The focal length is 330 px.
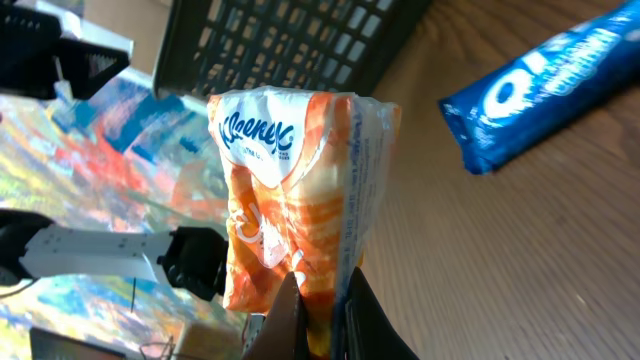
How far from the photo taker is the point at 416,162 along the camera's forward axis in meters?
0.294

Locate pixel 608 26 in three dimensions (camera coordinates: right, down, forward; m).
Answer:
(0.121, -0.063, 0.134)

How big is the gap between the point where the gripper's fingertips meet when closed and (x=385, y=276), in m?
0.191

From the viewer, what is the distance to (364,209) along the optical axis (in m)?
0.078

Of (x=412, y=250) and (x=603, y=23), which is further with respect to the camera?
(x=412, y=250)

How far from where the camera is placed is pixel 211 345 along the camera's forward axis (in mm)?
1506

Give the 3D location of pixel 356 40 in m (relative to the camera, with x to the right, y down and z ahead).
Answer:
(0.052, -0.182, 0.426)

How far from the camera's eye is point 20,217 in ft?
1.554

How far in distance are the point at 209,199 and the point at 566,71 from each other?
3.658ft

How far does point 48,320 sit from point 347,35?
186.4cm

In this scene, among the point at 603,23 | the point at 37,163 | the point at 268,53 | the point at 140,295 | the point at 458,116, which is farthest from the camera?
the point at 140,295

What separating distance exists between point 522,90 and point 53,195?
1.405 m

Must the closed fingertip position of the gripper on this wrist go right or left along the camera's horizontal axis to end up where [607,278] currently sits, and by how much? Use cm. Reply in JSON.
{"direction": "right", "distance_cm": 11.9}

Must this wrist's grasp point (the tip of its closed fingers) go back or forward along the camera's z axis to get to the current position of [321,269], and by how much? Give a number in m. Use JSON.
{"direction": "back", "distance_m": 0.019}

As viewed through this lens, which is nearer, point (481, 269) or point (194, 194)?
point (481, 269)

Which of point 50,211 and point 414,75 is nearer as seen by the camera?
point 414,75

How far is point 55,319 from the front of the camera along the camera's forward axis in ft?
4.861

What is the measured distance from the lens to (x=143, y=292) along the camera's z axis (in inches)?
55.72

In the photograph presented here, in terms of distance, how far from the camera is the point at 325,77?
1.494 ft

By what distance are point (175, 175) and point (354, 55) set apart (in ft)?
2.811

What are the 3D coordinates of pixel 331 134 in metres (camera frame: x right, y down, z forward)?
(0.003, -0.009, 0.070)

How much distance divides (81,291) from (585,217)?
1.772 m

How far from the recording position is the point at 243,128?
7.9 cm

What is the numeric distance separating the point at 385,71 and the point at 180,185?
0.883 metres

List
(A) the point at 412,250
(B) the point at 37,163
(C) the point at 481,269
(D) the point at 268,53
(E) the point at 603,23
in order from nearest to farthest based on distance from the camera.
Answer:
(E) the point at 603,23 → (C) the point at 481,269 → (A) the point at 412,250 → (D) the point at 268,53 → (B) the point at 37,163

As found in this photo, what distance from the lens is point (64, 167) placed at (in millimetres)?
1072

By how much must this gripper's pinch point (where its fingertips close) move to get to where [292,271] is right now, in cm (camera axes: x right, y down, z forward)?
(-0.7, -0.9, -0.4)
